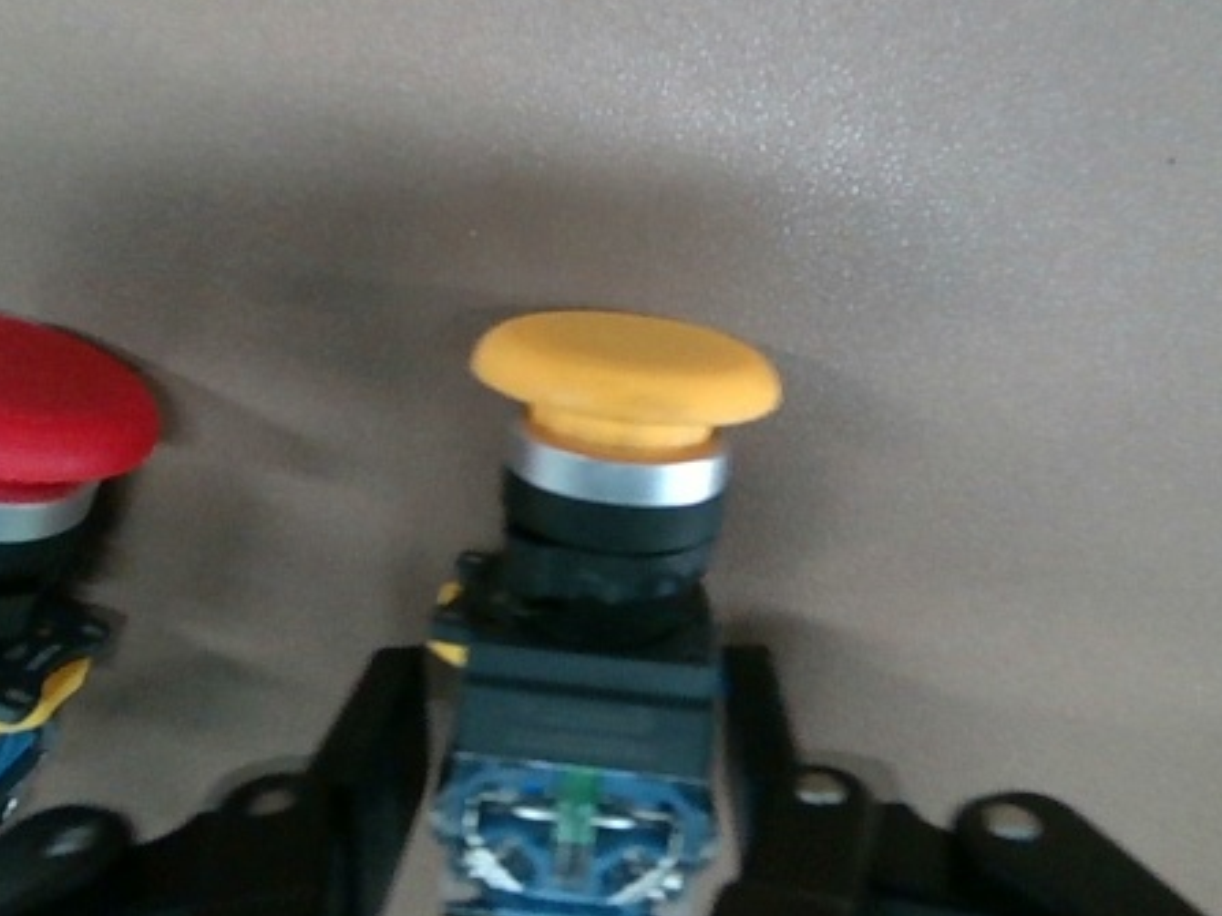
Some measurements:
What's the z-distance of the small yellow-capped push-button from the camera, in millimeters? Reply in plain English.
The range from the camera to the small yellow-capped push-button is 131 mm.
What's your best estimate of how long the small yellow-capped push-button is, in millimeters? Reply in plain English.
Along its longest axis, the small yellow-capped push-button measures 38 mm.
